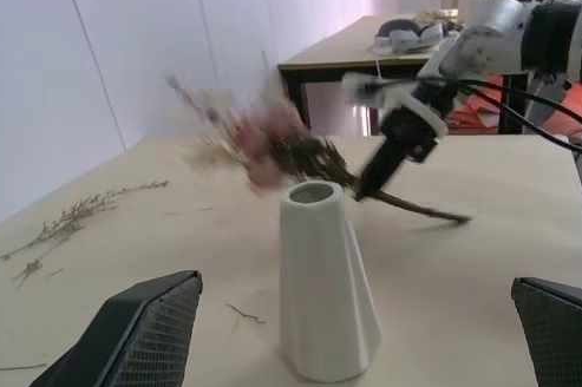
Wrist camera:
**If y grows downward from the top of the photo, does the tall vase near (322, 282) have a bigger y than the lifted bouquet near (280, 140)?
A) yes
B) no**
A

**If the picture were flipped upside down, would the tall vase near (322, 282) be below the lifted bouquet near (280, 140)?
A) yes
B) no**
B

